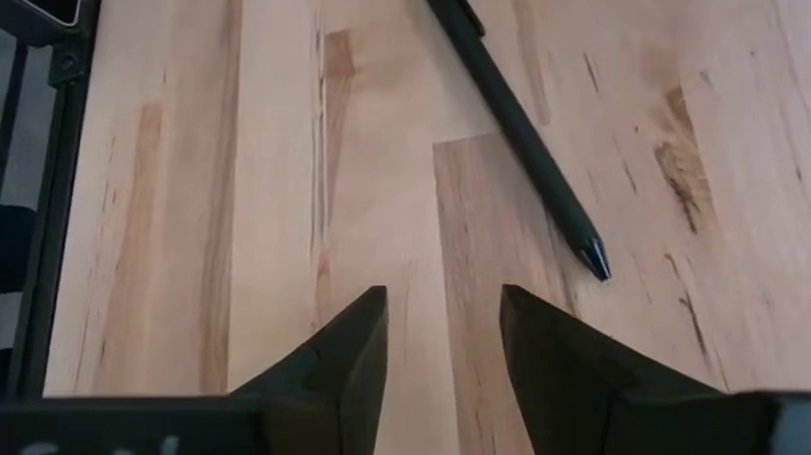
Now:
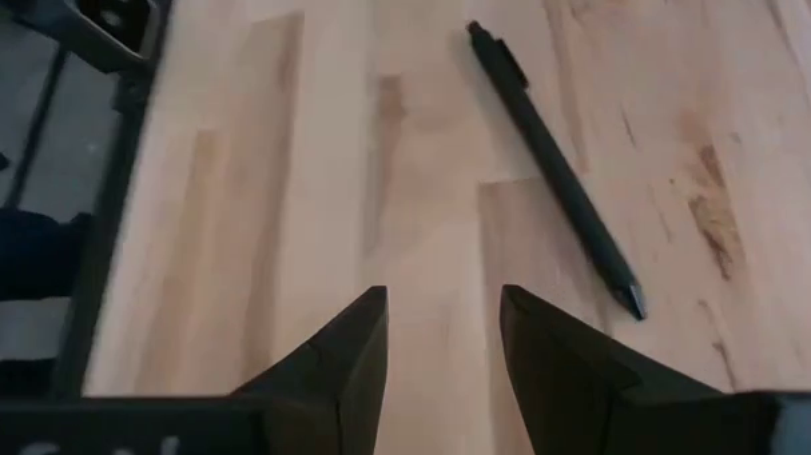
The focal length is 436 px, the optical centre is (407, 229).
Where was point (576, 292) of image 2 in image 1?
[538, 254]
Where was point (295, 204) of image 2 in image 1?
[245, 178]
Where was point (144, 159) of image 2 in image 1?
[88, 140]
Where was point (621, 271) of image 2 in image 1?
[585, 229]
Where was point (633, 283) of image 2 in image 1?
[597, 241]
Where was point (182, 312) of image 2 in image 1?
[137, 299]
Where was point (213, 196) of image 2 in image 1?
[160, 175]
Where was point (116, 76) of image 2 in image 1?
[50, 48]
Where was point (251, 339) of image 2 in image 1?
[208, 322]
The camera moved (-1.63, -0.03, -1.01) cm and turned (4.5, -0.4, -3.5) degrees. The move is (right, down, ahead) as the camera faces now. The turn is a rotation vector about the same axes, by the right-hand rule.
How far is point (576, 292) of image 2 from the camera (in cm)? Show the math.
Match in image 1: (538, 254)
Lens distortion: small
Without the rotation = (538, 254) rotated by (-4.5, 0.4, 3.5) degrees = (540, 297)
Disparity in x = 540 - 576 = -36 px
Pixels from centre = 540 - 407 = 133 px
Depth = (focal length · move right - pixels from centre · move ahead) / disparity = (436 · (-1.63) - 133 · (-1.01)) / (-36) = (-710.68 - (-134.33)) / (-36) = -576.35 / (-36) = 16.0 cm
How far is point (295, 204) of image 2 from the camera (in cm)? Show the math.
Match in image 1: (245, 178)
Lens distortion: small
Without the rotation = (245, 178) rotated by (-4.5, 0.4, 3.5) degrees = (252, 203)
Disparity in x = 252 - 295 = -43 px
Pixels from centre = 252 - 407 = -155 px
Depth = (focal length · move right - pixels from centre · move ahead) / disparity = (436 · (-1.63) - (-155) · (-1.01)) / (-43) = (-710.68 - 156.55) / (-43) = -867.23 / (-43) = 20.2 cm
